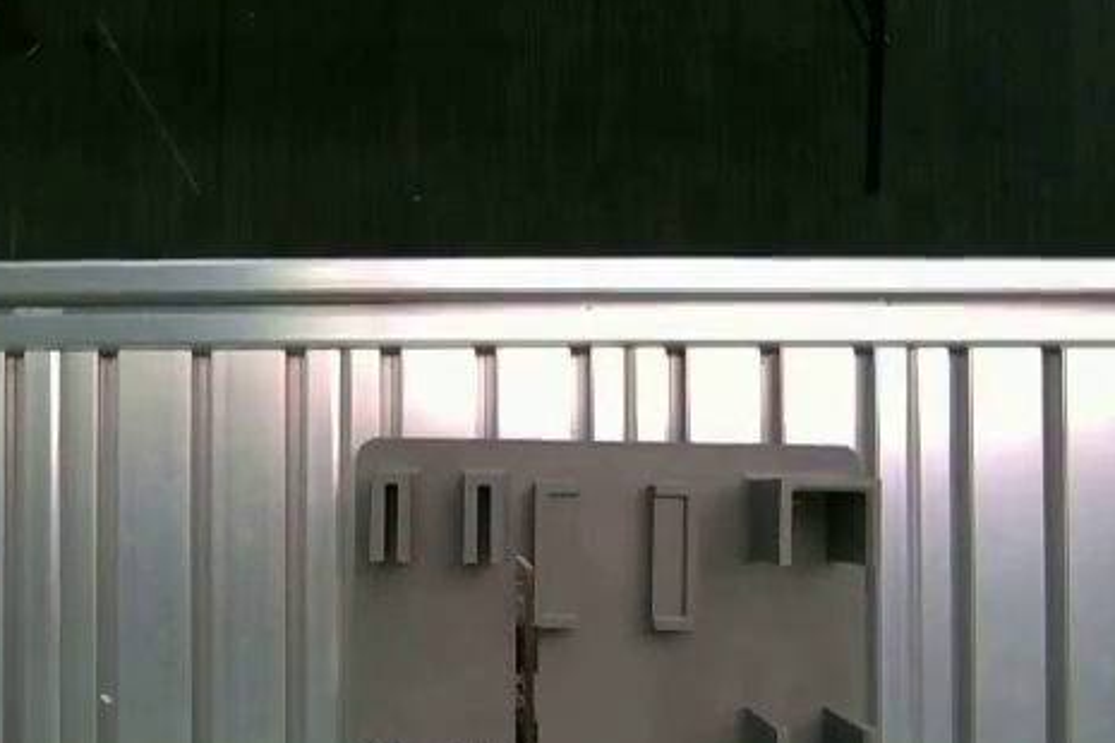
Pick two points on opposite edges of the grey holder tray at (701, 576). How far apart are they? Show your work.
Real span: about 21.3 cm
Edges: (348, 701), (868, 709)
Span in the image = sqrt((868 - 348)^2 + (709 - 701)^2) = 520 px
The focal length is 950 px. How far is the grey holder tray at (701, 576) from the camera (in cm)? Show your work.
Depth = focal length * real span / span in the image = 950 * 21.3 / 520 = 38.9 cm
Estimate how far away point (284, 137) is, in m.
1.213
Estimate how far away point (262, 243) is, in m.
1.212
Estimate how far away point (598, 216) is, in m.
1.205
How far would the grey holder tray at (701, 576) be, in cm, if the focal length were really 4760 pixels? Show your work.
Depth = focal length * real span / span in the image = 4760 * 21.3 / 520 = 195.0 cm
